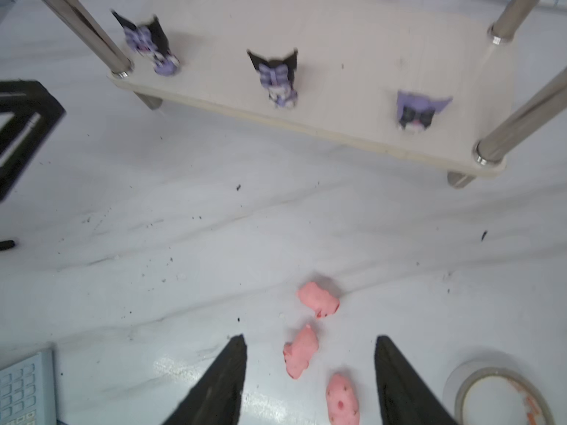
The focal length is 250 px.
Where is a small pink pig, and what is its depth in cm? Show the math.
Position in the image: (343, 405)
Edges: (327, 408), (358, 404)
Size in the image = √((358 - 327)² + (408 - 404)²) = 31 px
True size ≈ 3.1 cm
Distance = focal length · true size / size in the image = 250 · 3.1 / 31 = 25.0 cm
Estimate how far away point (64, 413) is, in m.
0.28
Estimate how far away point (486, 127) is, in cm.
27.2
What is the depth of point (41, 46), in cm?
43.5
